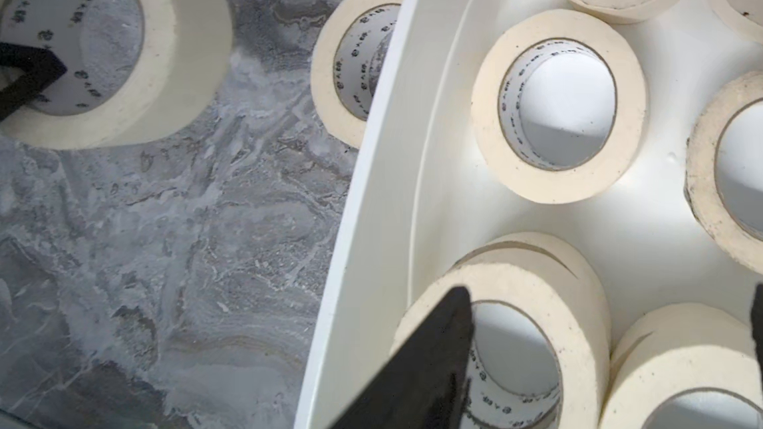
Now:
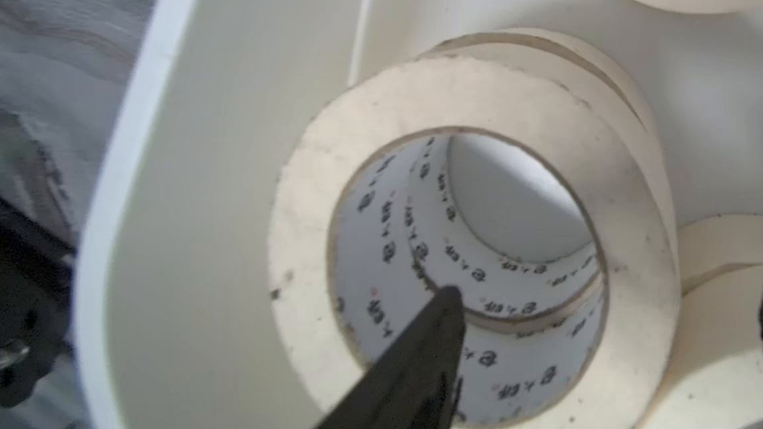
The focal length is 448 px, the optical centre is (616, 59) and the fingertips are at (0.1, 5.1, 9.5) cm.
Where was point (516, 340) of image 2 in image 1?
out of view
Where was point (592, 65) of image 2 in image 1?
[536, 247]
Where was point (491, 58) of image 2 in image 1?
[478, 262]
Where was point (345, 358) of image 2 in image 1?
out of view
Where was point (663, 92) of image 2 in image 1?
[588, 246]
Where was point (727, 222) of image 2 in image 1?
[648, 316]
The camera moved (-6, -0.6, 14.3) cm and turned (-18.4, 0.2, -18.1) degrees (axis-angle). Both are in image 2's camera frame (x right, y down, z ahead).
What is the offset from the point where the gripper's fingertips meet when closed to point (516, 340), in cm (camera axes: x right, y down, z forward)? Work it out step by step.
Same point in image 1: out of view, so can't triangulate
Estimated depth ≈ 15.1 cm
Right of the camera ≈ -3.4 cm
Down from the camera ≈ 8.9 cm
Offset = (right, down, depth) - fingertips = (-3.4, 8.9, 15.1) - (0.1, 5.1, 9.5) = (-3.5, 3.8, 5.6) cm
Is that point where the fingertips would close? no
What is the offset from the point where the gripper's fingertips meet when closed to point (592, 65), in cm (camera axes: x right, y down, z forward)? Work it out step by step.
Same point in image 1: (536, 247)
Lens distortion: small
With the camera's turn undone = (536, 247) rotated by (18.4, -0.2, 18.1) degrees = (511, 64)
Disparity in x = 511 - 592 = -81 px
Pixels from centre = 511 - 616 = -105 px
Depth = (focal length · move right - pixels from centre · move ahead) / disparity = (448 · (-6) - (-105) · 14.3) / (-81) = (-2688 - (-1501.5)) / (-81) = -1186.5 / (-81) = 14.6 cm
Right of the camera = (x - centre x) · depth / focal length = (592 - 616) · 14.6 / 448 = -0.8 cm
Down from the camera = (y - centre y) · depth / focal length = (65 - 59) · 14.6 / 448 = 0.2 cm
Offset = (right, down, depth) - fingertips = (-0.8, 0.2, 14.6) - (0.1, 5.1, 9.5) = (-0.9, -4.9, 5.1) cm
Is that point where the fingertips would close? no
